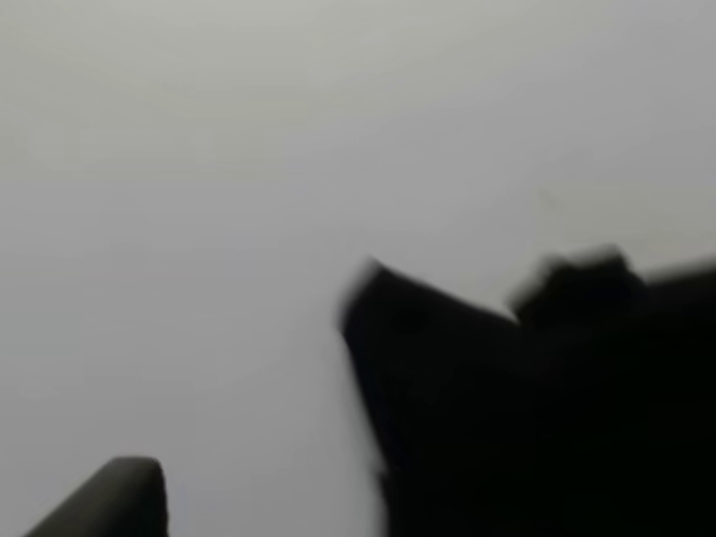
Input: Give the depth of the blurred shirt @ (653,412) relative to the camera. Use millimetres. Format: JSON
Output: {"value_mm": 292}
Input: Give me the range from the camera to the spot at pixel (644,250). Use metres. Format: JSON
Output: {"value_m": 0.301}
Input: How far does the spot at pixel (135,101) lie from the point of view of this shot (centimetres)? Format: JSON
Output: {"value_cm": 32.0}
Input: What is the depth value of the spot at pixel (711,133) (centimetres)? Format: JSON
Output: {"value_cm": 30.3}
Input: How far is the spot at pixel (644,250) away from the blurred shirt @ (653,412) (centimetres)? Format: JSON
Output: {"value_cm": 4.5}
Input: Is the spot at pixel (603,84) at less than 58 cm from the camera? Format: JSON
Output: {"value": true}
